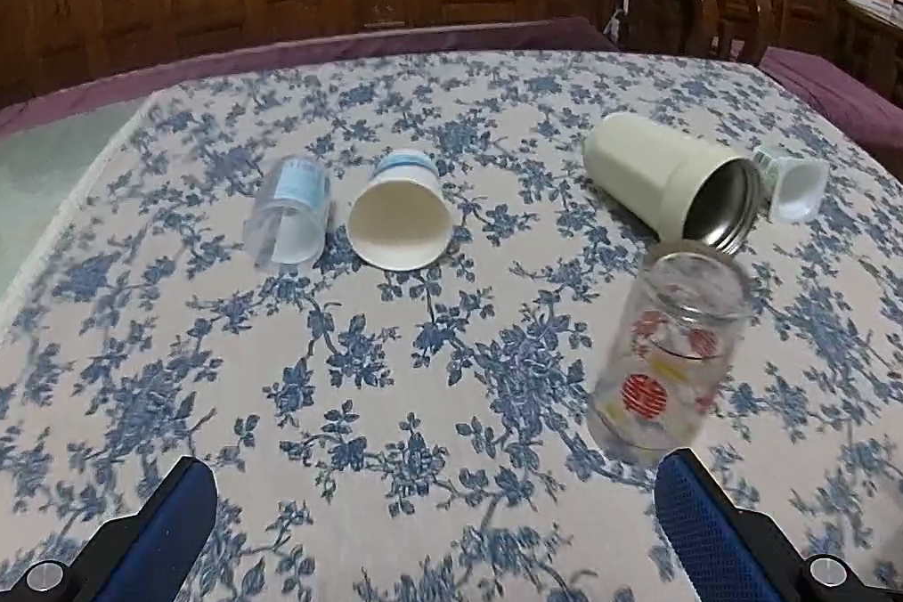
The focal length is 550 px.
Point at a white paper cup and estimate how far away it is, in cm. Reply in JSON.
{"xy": [401, 219], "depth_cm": 36.4}
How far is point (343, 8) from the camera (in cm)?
123.5
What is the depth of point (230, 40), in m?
1.244
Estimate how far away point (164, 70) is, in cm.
117.9
